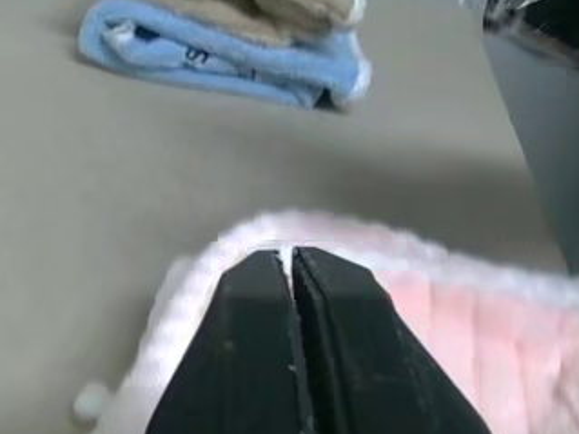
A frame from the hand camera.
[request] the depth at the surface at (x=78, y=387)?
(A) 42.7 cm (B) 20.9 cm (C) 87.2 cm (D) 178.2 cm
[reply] B
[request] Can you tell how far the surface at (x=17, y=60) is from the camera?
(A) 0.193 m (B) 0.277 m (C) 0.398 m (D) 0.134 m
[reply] C
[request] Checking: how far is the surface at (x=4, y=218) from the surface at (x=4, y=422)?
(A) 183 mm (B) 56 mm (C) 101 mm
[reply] C
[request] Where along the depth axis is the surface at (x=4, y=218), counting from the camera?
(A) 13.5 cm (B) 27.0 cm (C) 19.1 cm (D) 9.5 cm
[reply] B
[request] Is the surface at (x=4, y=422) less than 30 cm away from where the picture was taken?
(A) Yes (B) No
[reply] A
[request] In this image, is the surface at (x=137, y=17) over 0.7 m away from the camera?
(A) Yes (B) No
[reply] B
